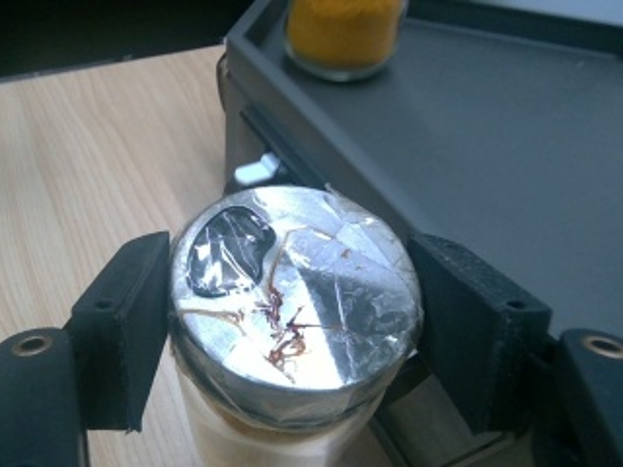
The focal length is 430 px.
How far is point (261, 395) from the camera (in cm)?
7.4
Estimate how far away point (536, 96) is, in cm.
29.4
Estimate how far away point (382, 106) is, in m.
0.268
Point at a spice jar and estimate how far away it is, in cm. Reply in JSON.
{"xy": [298, 314], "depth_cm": 8.1}
